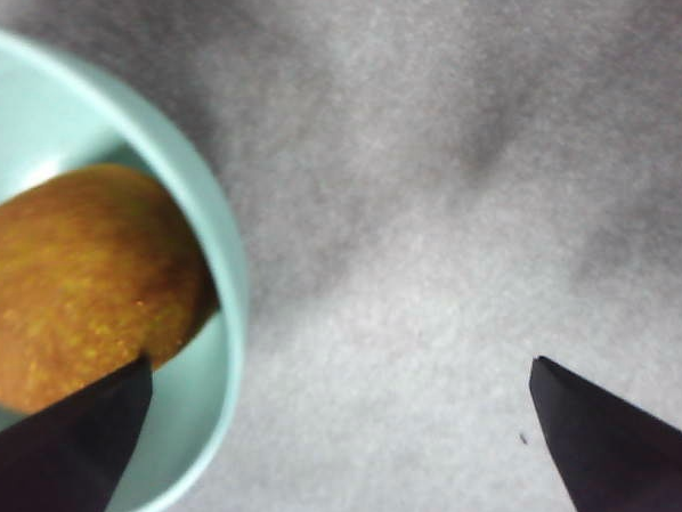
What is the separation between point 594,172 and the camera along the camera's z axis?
13.9cm

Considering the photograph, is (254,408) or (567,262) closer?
(567,262)

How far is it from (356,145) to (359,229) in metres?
0.025

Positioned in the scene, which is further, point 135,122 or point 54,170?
point 54,170

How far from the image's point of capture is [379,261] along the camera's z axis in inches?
6.05

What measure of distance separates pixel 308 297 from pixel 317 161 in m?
0.043

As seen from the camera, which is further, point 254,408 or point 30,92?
point 254,408

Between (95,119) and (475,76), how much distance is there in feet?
0.339

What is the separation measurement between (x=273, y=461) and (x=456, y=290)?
91 mm

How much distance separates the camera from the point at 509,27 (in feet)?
0.422

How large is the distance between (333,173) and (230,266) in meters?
0.050

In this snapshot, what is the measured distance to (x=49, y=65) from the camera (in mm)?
85

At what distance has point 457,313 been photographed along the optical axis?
0.157m

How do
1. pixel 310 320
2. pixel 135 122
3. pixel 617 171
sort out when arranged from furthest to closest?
pixel 310 320
pixel 617 171
pixel 135 122

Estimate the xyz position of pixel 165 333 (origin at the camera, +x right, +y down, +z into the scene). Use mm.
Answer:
(-42, 18, 123)

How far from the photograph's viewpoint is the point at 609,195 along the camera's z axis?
0.140 metres

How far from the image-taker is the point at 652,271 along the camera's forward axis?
0.146 meters

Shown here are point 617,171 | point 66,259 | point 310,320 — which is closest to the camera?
point 66,259

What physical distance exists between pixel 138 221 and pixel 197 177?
0.021m

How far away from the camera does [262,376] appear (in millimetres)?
172

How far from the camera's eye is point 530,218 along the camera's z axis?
5.69 inches

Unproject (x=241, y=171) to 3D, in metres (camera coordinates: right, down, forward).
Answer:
(-0.029, -0.024, 0.148)

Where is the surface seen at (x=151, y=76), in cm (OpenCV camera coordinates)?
(-5.2, -4.9, 14.1)
